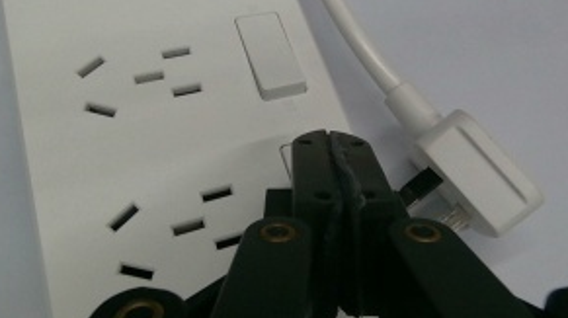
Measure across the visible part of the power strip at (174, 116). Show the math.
Physical size ≈ 8.4 cm
Opposite edges: (26, 140), (335, 92)
Size in the image = √((335 - 26)² + (140 - 92)²) = 313 px
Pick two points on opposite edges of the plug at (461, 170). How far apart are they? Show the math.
Physical size ≈ 5.4 cm
Opposite edges: (391, 92), (512, 227)
Size in the image = √((512 - 391)² + (227 - 92)²) = 181 px
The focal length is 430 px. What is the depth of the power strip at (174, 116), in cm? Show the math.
Depth = focal length · physical size / size in the image = 430 · 8.4 / 313 = 11.5 cm
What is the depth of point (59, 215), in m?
0.102
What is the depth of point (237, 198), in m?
0.111
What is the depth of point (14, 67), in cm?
11.4
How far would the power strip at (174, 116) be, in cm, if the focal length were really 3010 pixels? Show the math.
Depth = focal length · physical size / size in the image = 3010 · 8.4 / 313 = 80.8 cm
